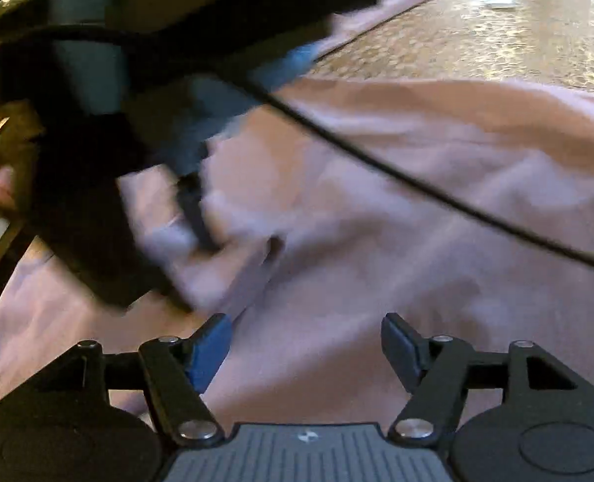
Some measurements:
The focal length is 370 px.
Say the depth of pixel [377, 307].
8 inches.
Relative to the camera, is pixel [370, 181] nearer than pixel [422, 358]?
No.
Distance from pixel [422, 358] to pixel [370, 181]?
7 inches.
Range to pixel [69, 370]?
3 inches.
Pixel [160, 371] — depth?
3 inches.
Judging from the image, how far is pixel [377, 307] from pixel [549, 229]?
4 inches.
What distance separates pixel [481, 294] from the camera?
7 inches.
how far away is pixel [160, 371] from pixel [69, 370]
1 inch.
